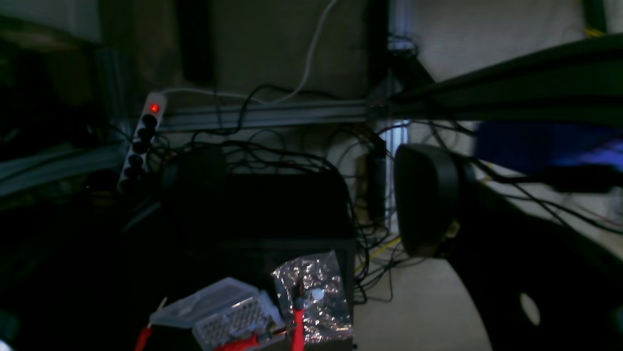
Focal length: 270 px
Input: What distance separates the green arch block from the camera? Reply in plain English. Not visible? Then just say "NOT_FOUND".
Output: NOT_FOUND
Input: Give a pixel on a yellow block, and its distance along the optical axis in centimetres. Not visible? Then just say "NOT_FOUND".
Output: NOT_FOUND
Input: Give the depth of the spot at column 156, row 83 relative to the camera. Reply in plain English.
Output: Somewhere near 85 cm.
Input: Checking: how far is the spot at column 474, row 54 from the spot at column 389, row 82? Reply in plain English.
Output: Just about 32 cm.
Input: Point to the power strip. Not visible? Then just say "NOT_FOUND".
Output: column 142, row 139
